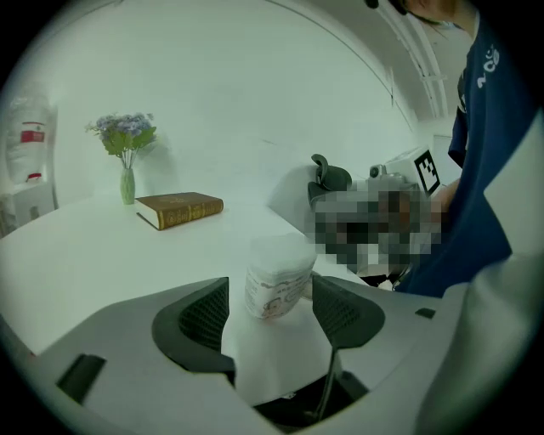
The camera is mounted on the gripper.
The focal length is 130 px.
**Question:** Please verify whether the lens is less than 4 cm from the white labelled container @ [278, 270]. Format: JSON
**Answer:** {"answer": false}

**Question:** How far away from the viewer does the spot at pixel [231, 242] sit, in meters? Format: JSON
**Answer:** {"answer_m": 0.265}

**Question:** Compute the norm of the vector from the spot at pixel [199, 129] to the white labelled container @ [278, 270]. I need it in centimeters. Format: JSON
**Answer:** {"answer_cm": 62.0}

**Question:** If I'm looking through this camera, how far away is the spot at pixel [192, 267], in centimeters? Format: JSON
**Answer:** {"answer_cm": 17.0}

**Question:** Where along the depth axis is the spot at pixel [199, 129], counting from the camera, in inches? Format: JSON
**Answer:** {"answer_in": 17.1}

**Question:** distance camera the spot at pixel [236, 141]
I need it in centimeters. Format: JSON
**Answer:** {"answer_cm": 51.4}

